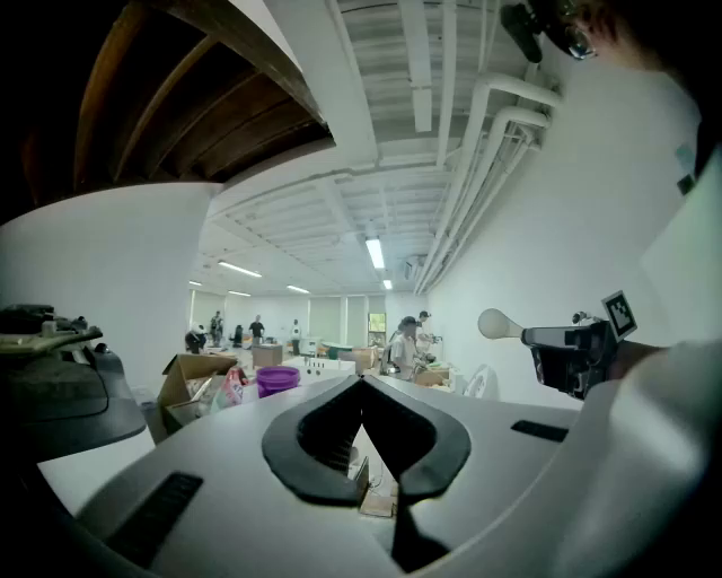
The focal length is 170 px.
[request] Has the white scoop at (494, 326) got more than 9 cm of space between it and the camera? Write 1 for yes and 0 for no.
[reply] 1
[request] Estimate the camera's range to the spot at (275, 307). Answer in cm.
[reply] 521.2 cm.
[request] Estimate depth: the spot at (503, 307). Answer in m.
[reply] 1.381 m.
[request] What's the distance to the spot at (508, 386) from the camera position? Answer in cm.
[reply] 115.4 cm.
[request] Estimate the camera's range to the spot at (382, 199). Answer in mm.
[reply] 1542 mm.
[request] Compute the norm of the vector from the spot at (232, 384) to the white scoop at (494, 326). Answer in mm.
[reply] 782 mm.
